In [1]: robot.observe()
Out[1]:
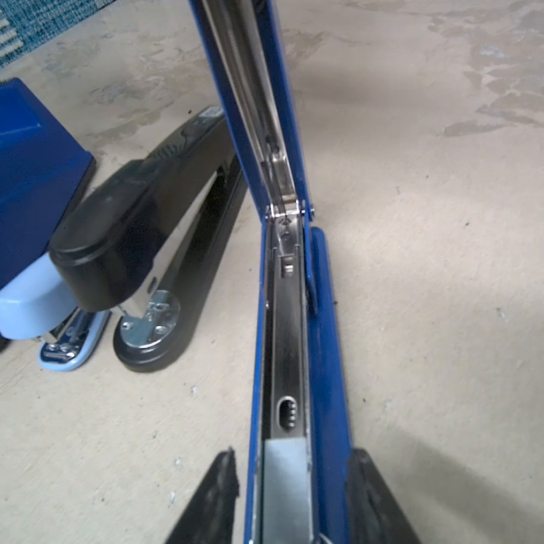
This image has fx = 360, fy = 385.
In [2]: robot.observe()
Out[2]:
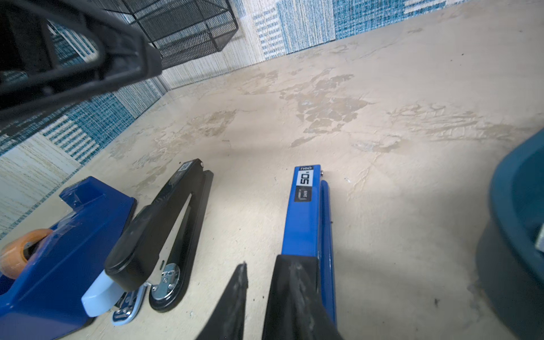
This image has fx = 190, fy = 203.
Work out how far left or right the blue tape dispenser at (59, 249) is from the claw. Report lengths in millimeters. Roughly 197 millimeters left.
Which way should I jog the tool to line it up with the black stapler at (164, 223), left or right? Left, judging by the image.
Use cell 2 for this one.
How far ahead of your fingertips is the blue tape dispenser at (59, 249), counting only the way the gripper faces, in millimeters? 69 millimeters.
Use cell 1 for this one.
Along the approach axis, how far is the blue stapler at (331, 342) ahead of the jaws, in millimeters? 52 millimeters from the fingertips.
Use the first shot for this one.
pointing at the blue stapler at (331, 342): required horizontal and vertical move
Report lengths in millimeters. Approximately 17 millimeters right and 1 millimeter up.
